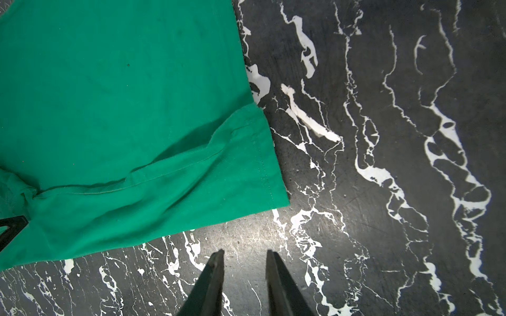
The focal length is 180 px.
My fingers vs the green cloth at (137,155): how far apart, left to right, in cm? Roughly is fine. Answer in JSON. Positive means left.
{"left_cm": 14}
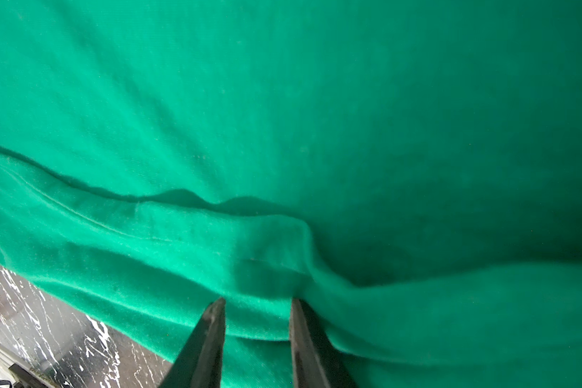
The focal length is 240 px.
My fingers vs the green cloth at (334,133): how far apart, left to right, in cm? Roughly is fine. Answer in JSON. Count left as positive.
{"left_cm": -2}
